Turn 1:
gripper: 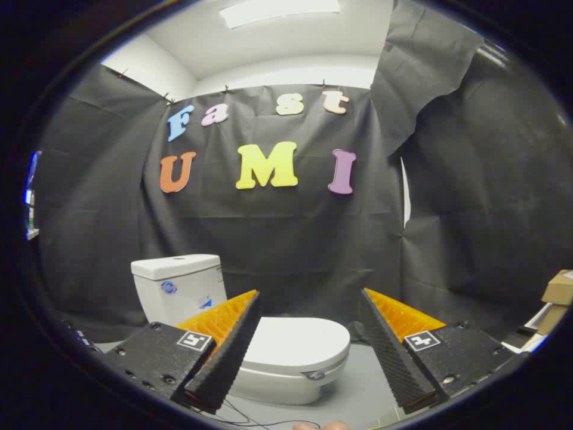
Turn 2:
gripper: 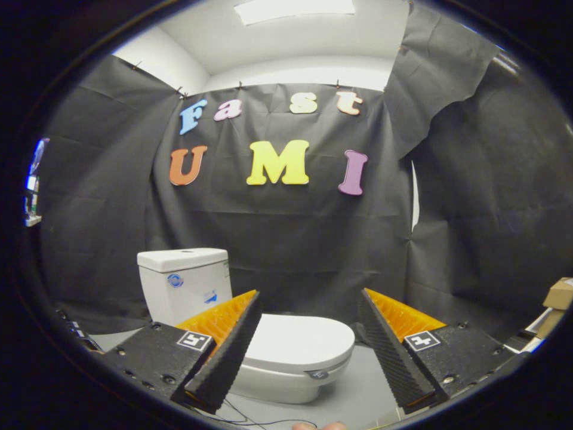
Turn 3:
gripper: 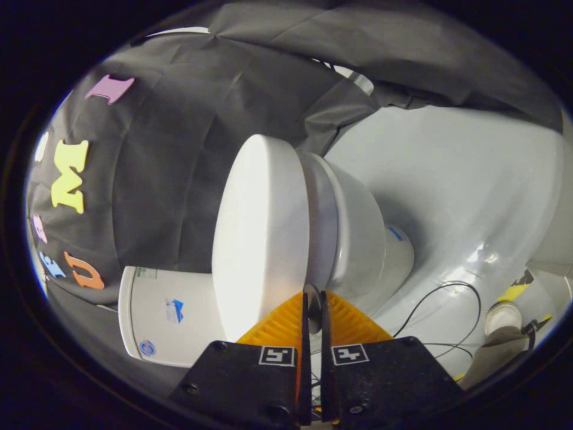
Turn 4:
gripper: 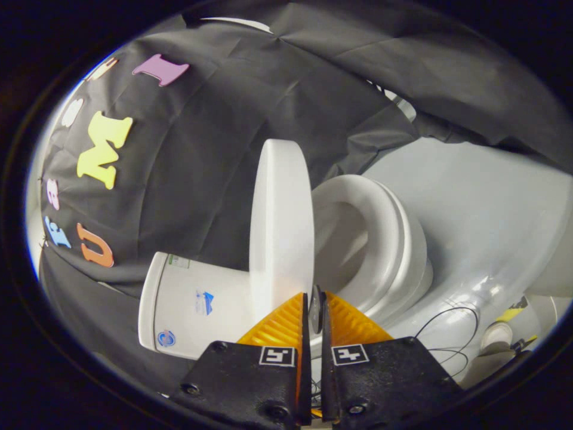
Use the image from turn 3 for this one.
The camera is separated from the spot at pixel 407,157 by 492 millimetres.
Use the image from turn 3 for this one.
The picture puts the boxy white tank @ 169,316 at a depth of 345 millimetres.
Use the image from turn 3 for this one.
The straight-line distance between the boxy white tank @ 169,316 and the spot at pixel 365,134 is 968 millimetres.
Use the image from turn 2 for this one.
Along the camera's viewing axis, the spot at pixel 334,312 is 1067 millimetres out.
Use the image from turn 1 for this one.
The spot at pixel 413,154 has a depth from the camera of 702 millimetres.
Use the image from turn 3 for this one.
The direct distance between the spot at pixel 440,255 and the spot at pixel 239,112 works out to 950 millimetres.
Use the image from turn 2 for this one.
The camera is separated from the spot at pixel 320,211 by 1107 millimetres.
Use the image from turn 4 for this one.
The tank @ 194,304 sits 399 millimetres from the camera.
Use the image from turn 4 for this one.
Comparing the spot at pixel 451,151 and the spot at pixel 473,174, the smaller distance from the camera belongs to the spot at pixel 473,174.
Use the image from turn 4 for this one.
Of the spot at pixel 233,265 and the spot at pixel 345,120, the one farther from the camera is the spot at pixel 233,265.
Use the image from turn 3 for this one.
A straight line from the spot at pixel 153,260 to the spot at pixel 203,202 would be 513 millimetres long.
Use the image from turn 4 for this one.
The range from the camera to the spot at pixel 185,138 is 705 millimetres.
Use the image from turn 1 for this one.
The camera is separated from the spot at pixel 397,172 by 916 millimetres.
